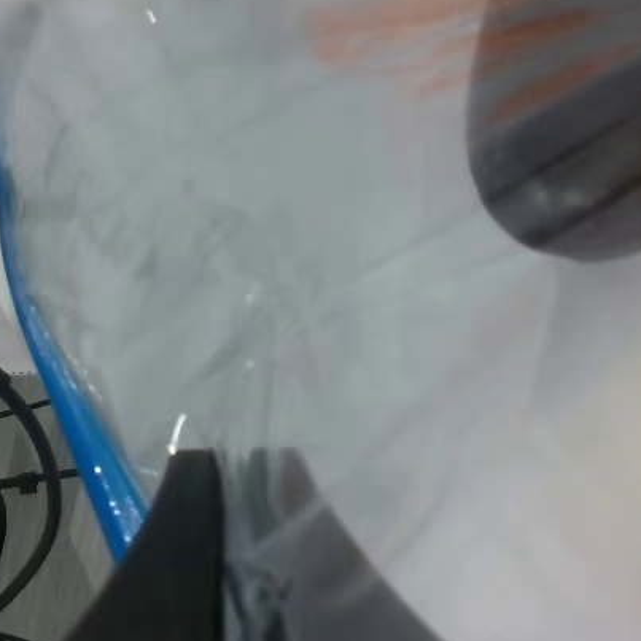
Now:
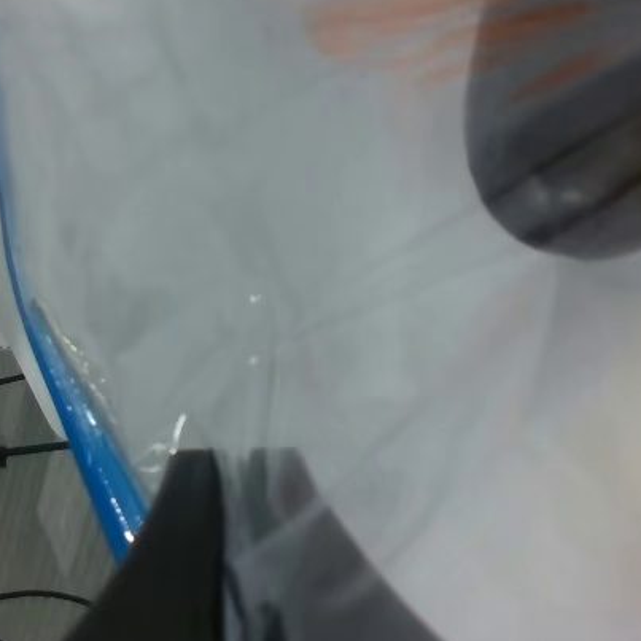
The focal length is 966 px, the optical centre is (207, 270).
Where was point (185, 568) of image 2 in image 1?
on the gripper
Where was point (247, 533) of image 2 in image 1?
on the gripper
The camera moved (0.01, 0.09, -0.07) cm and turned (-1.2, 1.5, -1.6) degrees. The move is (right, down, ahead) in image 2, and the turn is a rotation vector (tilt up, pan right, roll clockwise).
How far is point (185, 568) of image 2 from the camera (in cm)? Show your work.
Match in image 1: it moves with the camera, so can't triangulate
Depth ≈ 8.8 cm
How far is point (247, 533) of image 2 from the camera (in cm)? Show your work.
Match in image 1: it moves with the camera, so can't triangulate
Depth ≈ 10.3 cm
